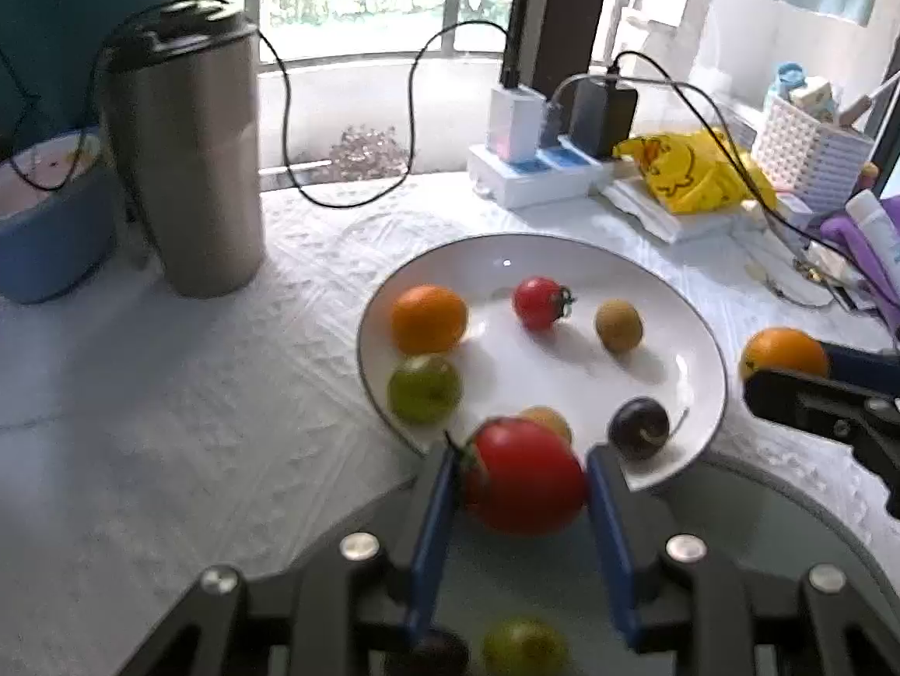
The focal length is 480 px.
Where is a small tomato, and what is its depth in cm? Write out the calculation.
Position in the image: (540, 303)
Opposite edges: (518, 319), (562, 284)
Apparent size = sqrt((562 - 518)^2 + (319 - 284)^2) = 56 px
Physical size ≈ 2.9 cm
Distance from the camera = focal length * physical size / apparent size = 480 * 2.9 / 56 = 24.9 cm
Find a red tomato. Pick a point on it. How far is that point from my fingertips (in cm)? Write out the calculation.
Where the fingertips would meet: at (516, 463), depth ≈ 13.1 cm
Red tomato: at (527, 477), depth ≈ 10.6 cm
Forward = object depth - fingertip depth = 10.6 - 13.1 = -2.5 cm
Right of the fingertips ≈ 0.3 cm
Down from the fingertips ≈ -0.3 cm
Straight-line distance = sqrt(forward^2 + right^2 + down^2) = sqrt((-2.5)^2 + 0.3^2 + (-0.3)^2) = 2.5 cm
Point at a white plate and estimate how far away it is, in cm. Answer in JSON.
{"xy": [702, 336], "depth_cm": 23.9}
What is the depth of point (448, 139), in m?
1.700
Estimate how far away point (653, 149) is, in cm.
35.2
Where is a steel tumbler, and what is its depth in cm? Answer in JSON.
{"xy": [188, 149], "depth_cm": 18.3}
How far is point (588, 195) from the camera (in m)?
0.394
